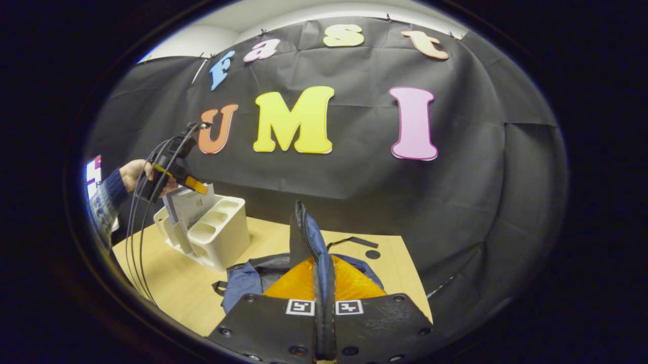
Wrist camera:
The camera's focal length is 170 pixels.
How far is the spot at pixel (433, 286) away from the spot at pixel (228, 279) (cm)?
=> 91.3 centimetres
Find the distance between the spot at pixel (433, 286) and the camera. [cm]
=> 58.7 centimetres
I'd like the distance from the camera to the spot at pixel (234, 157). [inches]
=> 27.5 inches
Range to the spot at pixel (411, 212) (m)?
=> 0.566 metres
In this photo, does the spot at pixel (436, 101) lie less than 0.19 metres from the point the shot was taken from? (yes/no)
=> no
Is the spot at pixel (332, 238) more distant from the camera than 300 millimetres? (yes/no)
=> yes
